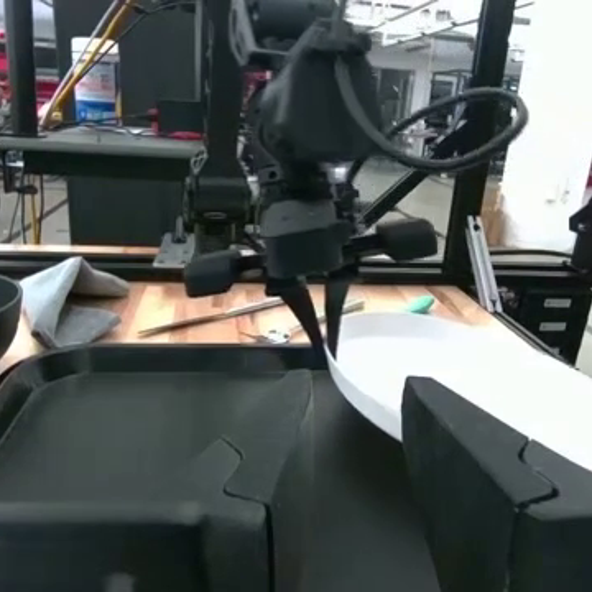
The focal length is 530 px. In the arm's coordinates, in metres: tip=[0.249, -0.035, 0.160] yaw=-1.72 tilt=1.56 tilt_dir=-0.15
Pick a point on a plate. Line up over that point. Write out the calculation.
Plate: at (504, 387)
Going straight down, the gripper lands: below the image
Offset right in the image ~ 0.171 m
Offset up in the image ~ 0.317 m
Image right, in the arm's axes = (cos(yaw), sin(yaw)) = (cos(-1.72), sin(-1.72)) = (-0.149, -0.989)
Image up, in the arm's axes = (-sin(yaw), cos(yaw)) = (0.989, -0.149)
Move = offset right * image right + offset up * image up = 0.171 * (-0.149, -0.989) + 0.317 * (0.989, -0.149) = (0.288, -0.216) m
New position = tip + move = (0.249, -0.035) + (0.288, -0.216) = (0.537, -0.251) m
Distance to move = sqrt(0.288**2 + (-0.216)**2) = 0.360 m
Lined up already (within 0.02 m)? 0.360 >= 0.02, so no
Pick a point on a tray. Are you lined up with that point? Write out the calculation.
Tray: at (143, 430)
Going straight down, the gripper lands: below the image
Offset right in the image ~ -0.128 m
Offset up in the image ~ 0.255 m
Image right, in the arm's axes = (cos(yaw), sin(yaw)) = (cos(-1.72), sin(-1.72)) = (-0.149, -0.989)
Image up, in the arm's axes = (-sin(yaw), cos(yaw)) = (0.989, -0.149)
Move = offset right * image right + offset up * image up = -0.128 * (-0.149, -0.989) + 0.255 * (0.989, -0.149) = (0.271, 0.089) m
New position = tip + move = (0.249, -0.035) + (0.271, 0.089) = (0.520, 0.054) m
Distance to move = sqrt(0.271**2 + 0.089**2) = 0.285 m
Lined up (within 0.02 m)? 0.285 >= 0.02, so no
